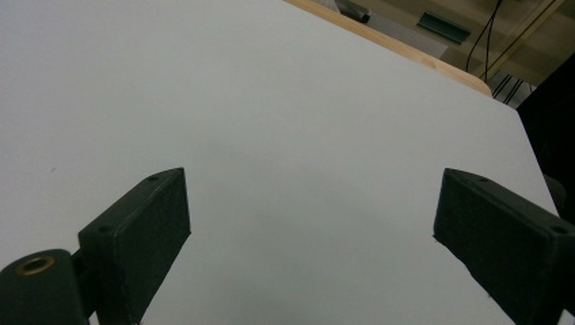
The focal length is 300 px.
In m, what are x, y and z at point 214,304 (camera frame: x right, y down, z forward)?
(-0.033, 0.066, 0.136)

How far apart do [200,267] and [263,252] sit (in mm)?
33

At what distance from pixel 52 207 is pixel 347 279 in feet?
0.510

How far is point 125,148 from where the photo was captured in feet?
0.573

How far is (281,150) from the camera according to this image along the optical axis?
0.682 feet

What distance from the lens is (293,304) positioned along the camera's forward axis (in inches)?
5.74

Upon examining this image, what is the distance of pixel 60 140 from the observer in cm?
16.6

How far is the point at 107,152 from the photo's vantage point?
170mm

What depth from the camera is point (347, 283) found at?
6.32 inches

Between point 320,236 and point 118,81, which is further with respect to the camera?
point 118,81

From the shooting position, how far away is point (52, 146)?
0.533 feet

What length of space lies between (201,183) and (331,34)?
260 mm

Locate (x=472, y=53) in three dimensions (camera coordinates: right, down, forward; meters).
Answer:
(0.751, -0.440, 1.184)

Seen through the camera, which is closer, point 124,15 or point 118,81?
point 118,81

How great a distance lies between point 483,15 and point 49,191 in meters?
1.397

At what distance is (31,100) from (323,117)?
0.646ft

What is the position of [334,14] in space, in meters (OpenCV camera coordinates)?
(0.070, -0.218, 0.433)

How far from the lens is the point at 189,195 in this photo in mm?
167

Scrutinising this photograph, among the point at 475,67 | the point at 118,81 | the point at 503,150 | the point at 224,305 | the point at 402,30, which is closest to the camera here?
the point at 224,305

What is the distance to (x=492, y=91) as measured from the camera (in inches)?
51.27

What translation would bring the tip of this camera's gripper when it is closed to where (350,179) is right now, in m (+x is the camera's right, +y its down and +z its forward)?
(0.036, 0.006, 0.098)

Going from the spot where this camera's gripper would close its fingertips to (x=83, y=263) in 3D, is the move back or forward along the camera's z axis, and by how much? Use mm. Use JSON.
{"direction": "back", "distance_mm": 49}

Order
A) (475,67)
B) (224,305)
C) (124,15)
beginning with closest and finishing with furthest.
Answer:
(224,305), (124,15), (475,67)

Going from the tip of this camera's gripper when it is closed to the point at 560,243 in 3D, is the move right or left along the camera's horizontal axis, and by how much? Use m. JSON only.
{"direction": "right", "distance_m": 0.045}

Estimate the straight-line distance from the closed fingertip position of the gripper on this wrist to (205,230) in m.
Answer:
0.075

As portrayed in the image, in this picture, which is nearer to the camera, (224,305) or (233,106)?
(224,305)

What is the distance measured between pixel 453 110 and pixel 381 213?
18.8 cm
